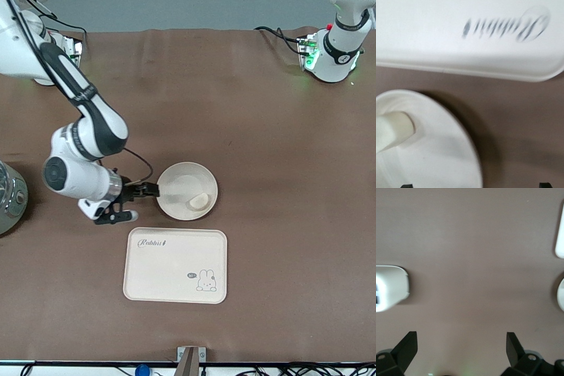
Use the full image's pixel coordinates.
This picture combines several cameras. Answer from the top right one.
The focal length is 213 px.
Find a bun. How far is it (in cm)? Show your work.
Position in the image: (391, 131)
Edges: (384, 114), (395, 146)
Span in the image = √((395 - 384)² + (146 - 114)²) = 34 px
True span ≈ 4.1 cm
Depth = focal length · true span / span in the image = 213 · 4.1 / 34 = 25.7 cm
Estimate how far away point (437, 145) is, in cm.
26.5
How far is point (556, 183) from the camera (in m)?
0.222
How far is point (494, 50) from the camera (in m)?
0.210
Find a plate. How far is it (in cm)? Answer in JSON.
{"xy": [434, 175], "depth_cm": 28.2}
